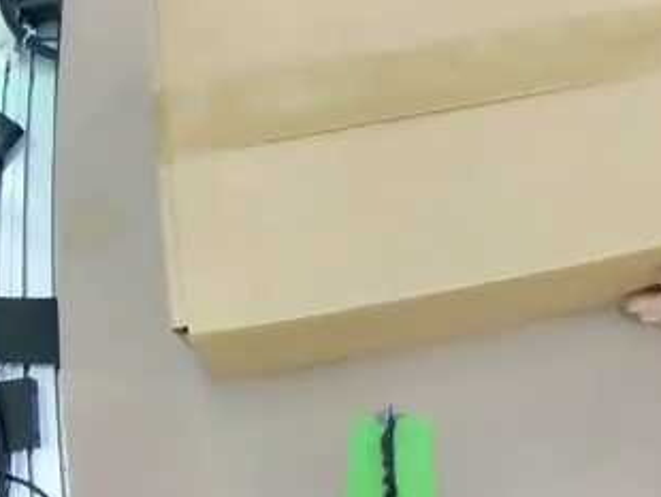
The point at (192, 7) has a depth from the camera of 44.7 centimeters.
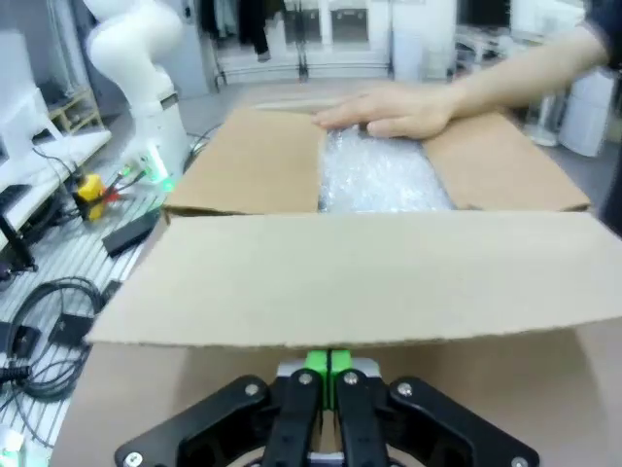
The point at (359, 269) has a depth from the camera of 18.0 centimeters.
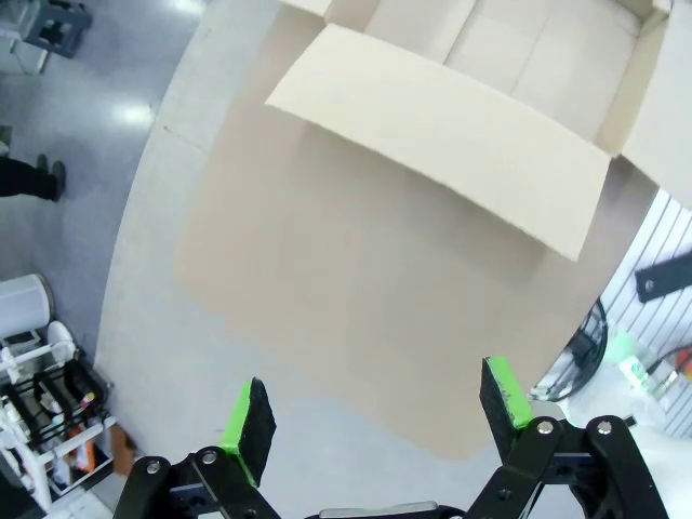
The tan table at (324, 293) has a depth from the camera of 55.7 centimeters.
